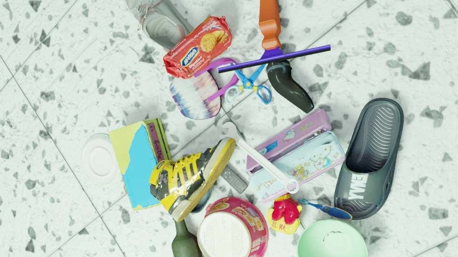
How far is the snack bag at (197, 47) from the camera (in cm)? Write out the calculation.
Edges: (168, 72), (226, 22)
Physical span across the line of sight ≈ 17.5 cm
Apparent span = sqrt((226 - 168)^2 + (72 - 22)^2) = 77 px
Focal length ≈ 430 px
Depth = focal length * physical span / apparent span = 430 * 17.5 / 77 = 97.7 cm
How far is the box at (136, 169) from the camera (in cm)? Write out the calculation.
Edges: (133, 123), (158, 204)
Physical span across the line of sight ≈ 22.0 cm
Apparent span = sqrt((158 - 133)^2 + (204 - 123)^2) = 85 px
Depth = focal length * physical span / apparent span = 430 * 22.0 / 85 = 111.3 cm
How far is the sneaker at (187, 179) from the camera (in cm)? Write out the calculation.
Edges: (233, 138), (171, 216)
Physical span across the line of sight ≈ 23.0 cm
Apparent span = sqrt((233 - 171)^2 + (216 - 138)^2) = 100 px
Depth = focal length * physical span / apparent span = 430 * 23.0 / 100 = 98.9 cm
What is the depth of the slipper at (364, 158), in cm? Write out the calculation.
Edges: (385, 98), (355, 219)
Physical span across the line of sight ≈ 25.7 cm
Apparent span = sqrt((385 - 355)^2 + (219 - 98)^2) = 125 px
Depth = focal length * physical span / apparent span = 430 * 25.7 / 125 = 88.4 cm
